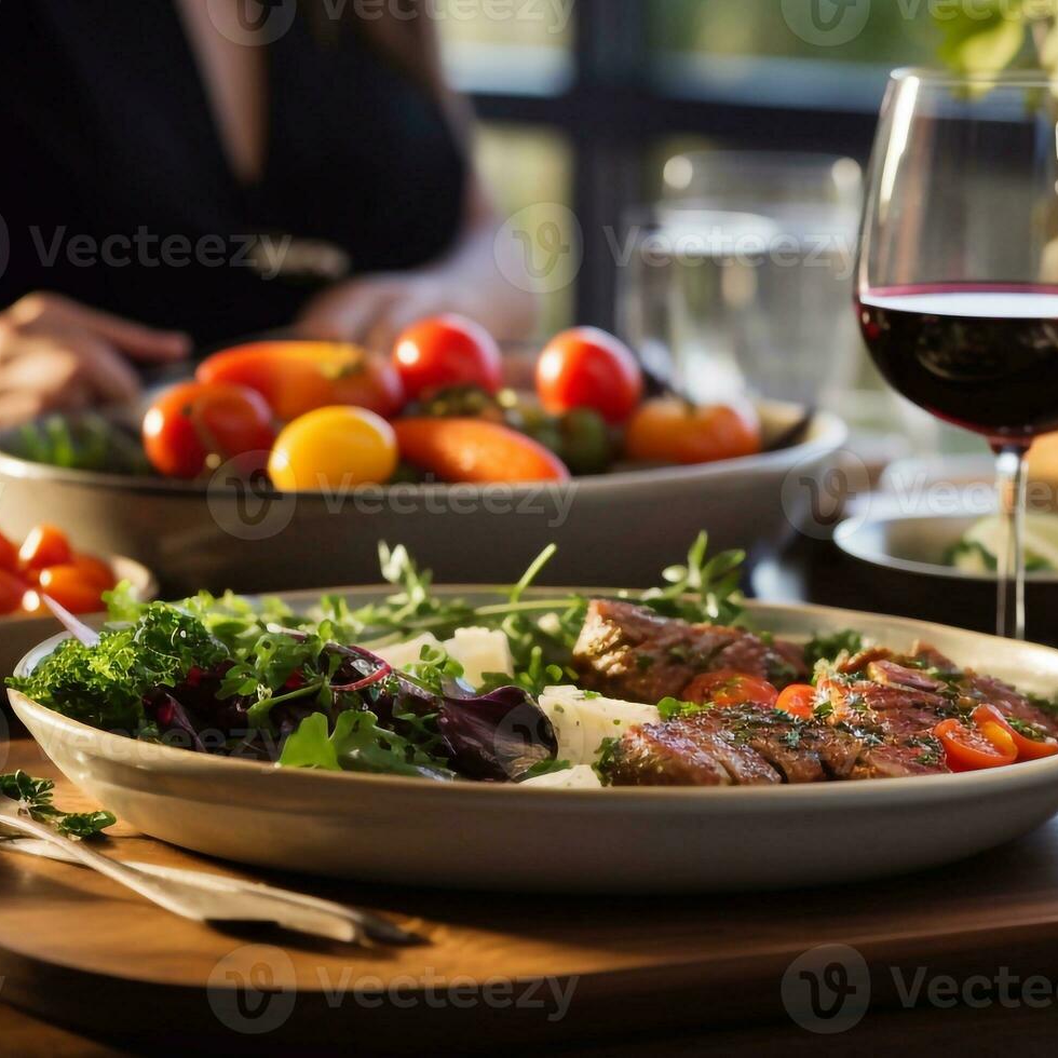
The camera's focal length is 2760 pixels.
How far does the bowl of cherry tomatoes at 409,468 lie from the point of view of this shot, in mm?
Around 1106 mm.

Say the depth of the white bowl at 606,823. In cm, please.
Around 68.8 cm.

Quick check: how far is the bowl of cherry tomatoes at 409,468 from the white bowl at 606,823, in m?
Around 0.441 m.

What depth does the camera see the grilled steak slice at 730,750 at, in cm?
Around 73.3 cm.

